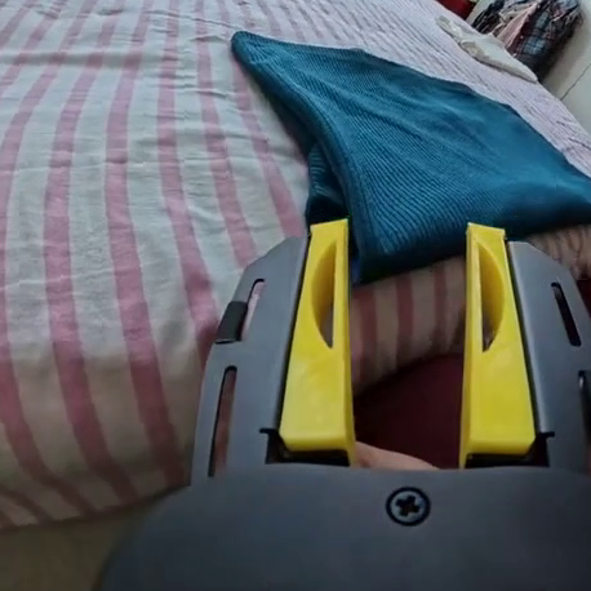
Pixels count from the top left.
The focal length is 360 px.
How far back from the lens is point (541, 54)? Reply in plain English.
Seen from the camera, point (541, 54) lies at a depth of 1.639 metres.
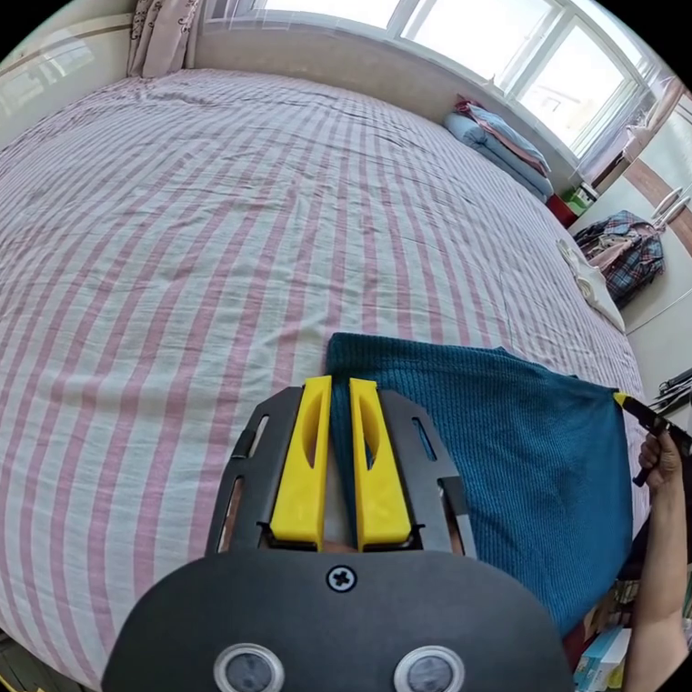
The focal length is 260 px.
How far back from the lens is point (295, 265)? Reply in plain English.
Seen from the camera, point (295, 265) lies at a depth of 0.316 metres.
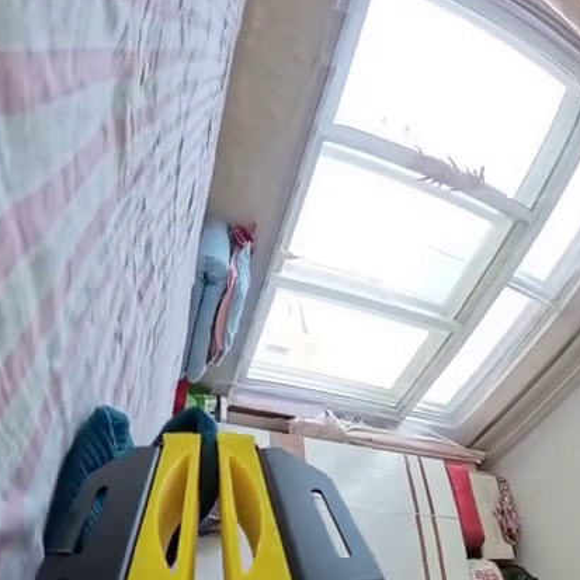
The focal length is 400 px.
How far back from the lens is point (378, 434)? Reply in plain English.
Seen from the camera, point (378, 434) lies at a depth of 3.588 metres.
